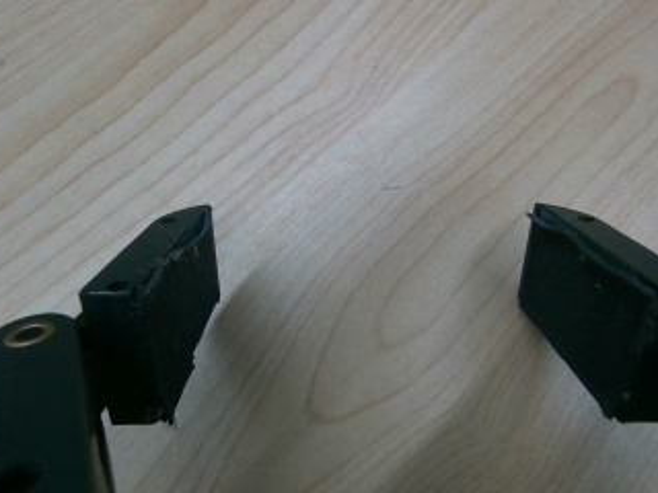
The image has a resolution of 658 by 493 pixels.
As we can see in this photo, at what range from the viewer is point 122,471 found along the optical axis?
96 millimetres

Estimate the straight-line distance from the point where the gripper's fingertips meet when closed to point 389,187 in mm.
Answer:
17

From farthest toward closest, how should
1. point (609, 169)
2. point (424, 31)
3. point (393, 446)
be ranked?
1. point (424, 31)
2. point (609, 169)
3. point (393, 446)

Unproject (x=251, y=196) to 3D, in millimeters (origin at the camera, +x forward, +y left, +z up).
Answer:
(119, 20, 13)

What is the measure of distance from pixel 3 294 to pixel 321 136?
0.09m

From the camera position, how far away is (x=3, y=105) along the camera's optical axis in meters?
0.14

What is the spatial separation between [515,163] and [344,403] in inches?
2.97

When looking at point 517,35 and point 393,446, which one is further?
point 517,35

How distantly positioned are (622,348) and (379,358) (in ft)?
0.16

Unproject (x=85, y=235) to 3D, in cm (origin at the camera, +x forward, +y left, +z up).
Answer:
(11.9, 6.4, 0.3)

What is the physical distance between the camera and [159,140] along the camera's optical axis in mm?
129

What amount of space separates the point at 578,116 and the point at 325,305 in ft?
0.29

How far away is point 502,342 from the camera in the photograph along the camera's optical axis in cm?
10.0

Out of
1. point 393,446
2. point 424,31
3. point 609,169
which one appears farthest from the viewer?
point 424,31

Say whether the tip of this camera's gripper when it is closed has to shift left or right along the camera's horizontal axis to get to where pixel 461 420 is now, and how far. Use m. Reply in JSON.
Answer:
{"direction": "right", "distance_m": 0.021}

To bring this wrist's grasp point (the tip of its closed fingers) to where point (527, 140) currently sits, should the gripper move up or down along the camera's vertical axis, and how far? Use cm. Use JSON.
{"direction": "up", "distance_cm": 2.4}

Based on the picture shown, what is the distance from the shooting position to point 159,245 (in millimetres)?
76

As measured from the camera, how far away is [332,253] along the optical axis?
11.1 cm

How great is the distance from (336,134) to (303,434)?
0.08m

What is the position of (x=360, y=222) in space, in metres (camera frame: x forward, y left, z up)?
(0.114, -0.008, 0.006)

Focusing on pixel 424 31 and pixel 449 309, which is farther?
pixel 424 31

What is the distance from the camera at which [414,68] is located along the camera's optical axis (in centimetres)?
13.2

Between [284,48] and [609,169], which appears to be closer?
[609,169]

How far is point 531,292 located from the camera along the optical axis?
0.09 metres

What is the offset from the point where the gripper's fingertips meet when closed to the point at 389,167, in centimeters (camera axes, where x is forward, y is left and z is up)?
(1.2, -0.9, 1.7)

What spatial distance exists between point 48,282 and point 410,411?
95mm

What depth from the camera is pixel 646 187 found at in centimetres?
11.2
